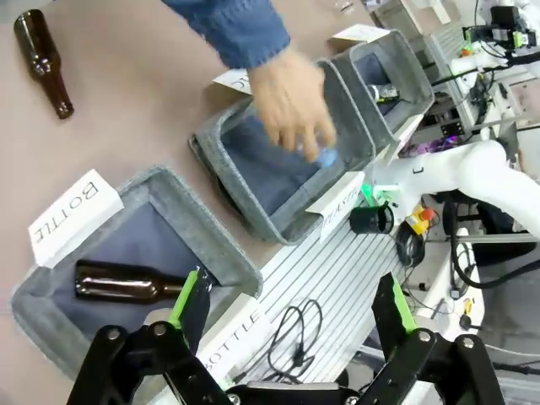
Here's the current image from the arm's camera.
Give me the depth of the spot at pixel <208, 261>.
47.5 cm
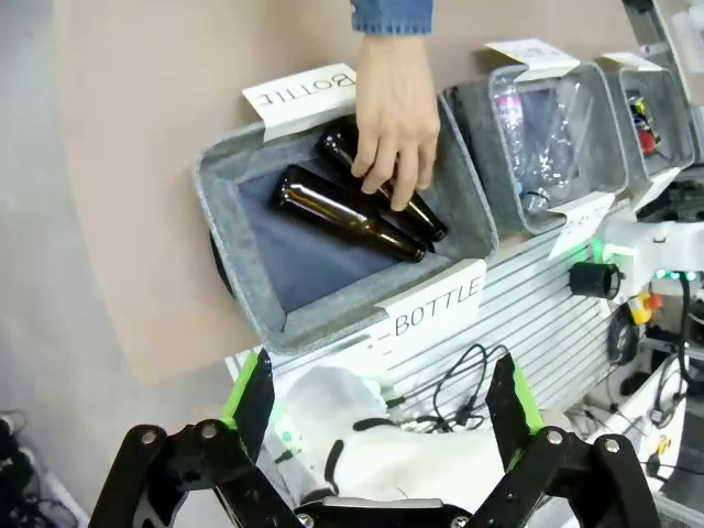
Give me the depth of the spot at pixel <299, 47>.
46.3 cm
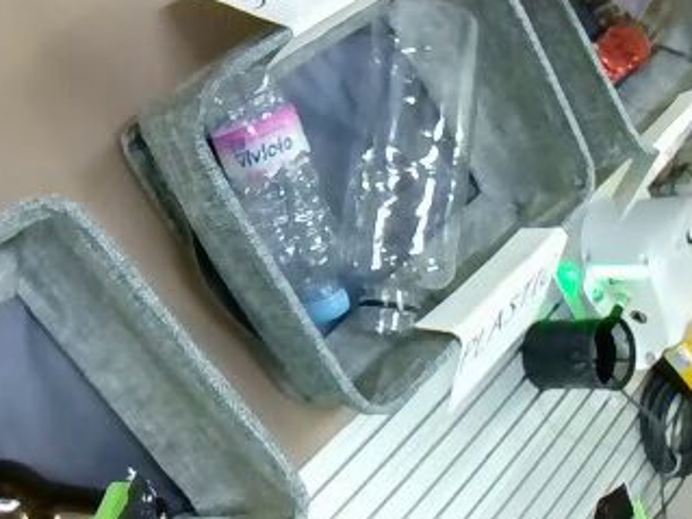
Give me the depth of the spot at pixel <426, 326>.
52.9 cm
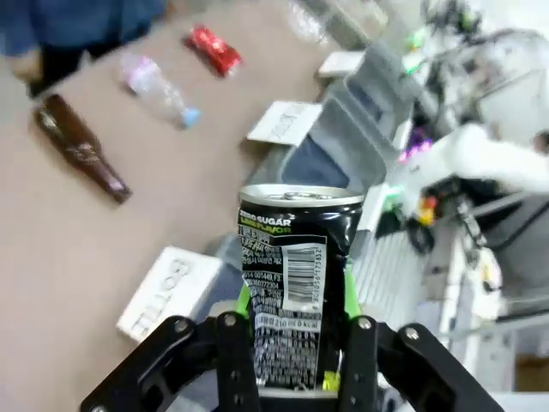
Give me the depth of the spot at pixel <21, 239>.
31.4 cm
